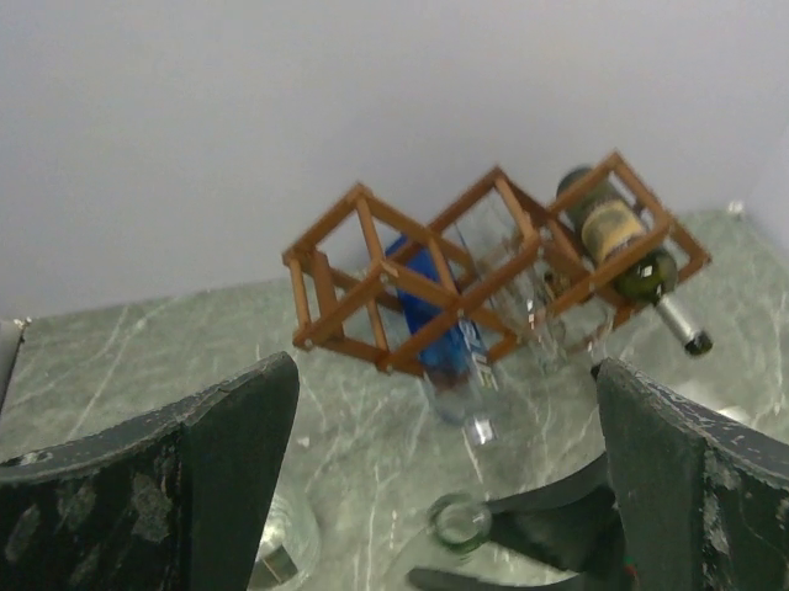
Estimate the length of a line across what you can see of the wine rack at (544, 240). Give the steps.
Real span ≈ 44.6 cm
Edges: (293, 291), (696, 241)
Span in pixels = √((696 − 293)² + (291 − 241)²) = 406 px
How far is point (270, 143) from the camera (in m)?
0.639
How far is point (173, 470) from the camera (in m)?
0.085
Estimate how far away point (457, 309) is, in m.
0.549
